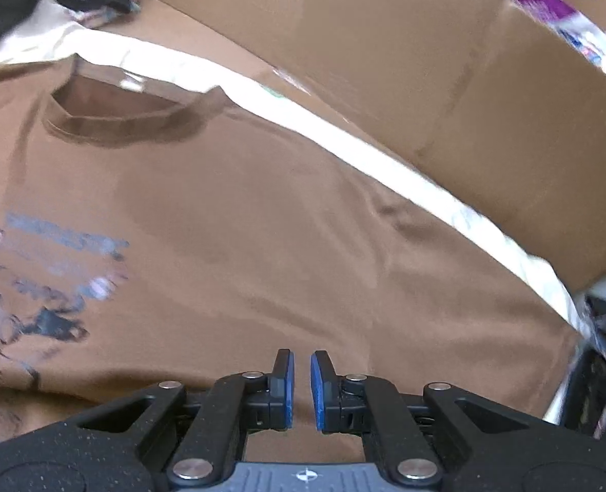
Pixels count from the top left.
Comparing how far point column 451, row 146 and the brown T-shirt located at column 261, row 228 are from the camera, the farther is point column 451, row 146.
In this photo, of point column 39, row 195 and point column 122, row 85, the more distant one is point column 122, row 85.
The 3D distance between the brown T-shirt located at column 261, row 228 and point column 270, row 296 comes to six centimetres.
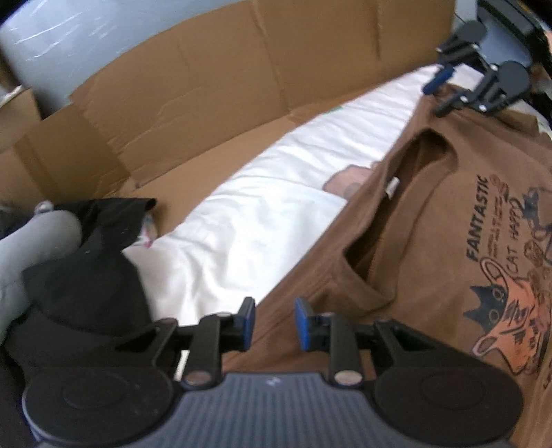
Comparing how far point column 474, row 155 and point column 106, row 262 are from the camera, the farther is point column 474, row 155.
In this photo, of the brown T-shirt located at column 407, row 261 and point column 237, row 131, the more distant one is point column 237, row 131.
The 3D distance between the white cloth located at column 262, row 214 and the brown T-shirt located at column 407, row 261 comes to sixteen centimetres.
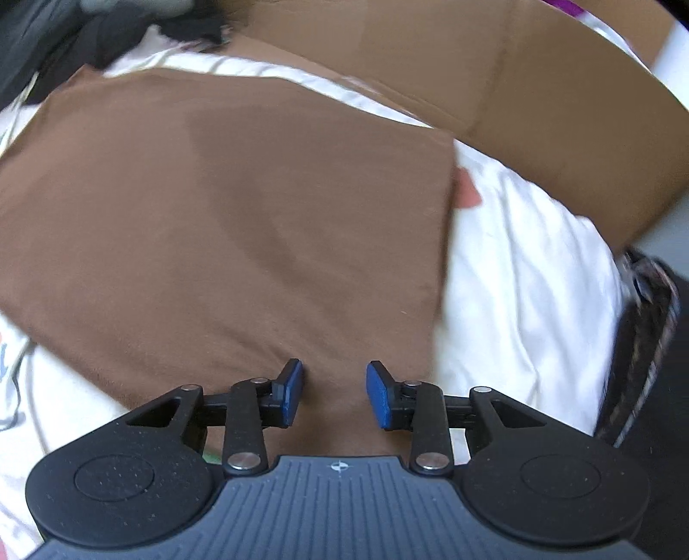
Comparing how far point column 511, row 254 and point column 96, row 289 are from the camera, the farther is point column 511, row 254.
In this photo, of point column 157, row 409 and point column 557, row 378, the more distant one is point column 557, row 378.
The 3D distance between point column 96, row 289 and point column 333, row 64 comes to forty-five centimetres.
